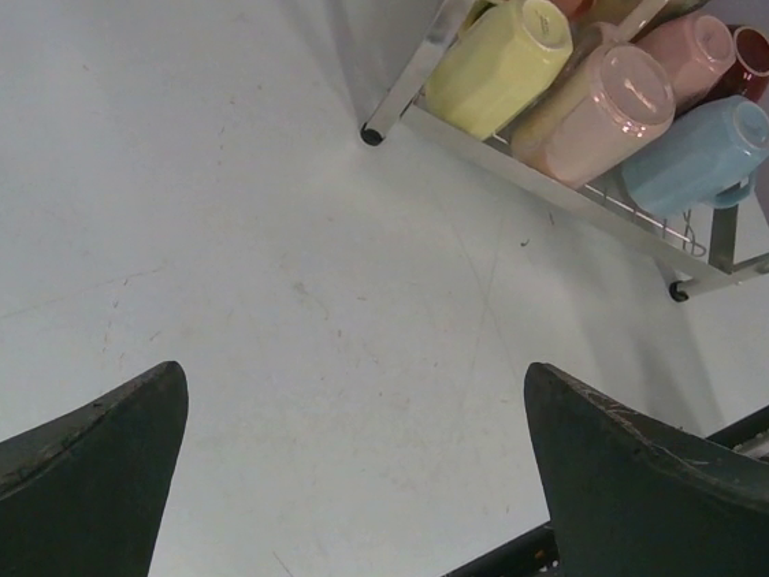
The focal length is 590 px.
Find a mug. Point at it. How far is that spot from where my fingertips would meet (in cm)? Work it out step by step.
Where the fingertips would meet: pixel (352, 376), depth ≈ 14.9 cm
Mug: pixel (608, 111), depth ≈ 44.8 cm
Ahead = object depth - fingertip depth = 44.8 - 14.9 = 29.9 cm
Right of the fingertips ≈ 19.3 cm
Down from the fingertips ≈ -16.7 cm
Distance = √(ahead² + right² + down²) = √(29.9² + 19.3² + (-16.7)²) = 39.3 cm
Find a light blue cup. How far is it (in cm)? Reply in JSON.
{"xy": [695, 166], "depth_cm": 52.2}
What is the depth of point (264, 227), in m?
0.504
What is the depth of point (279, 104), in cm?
53.4
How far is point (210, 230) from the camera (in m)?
0.487
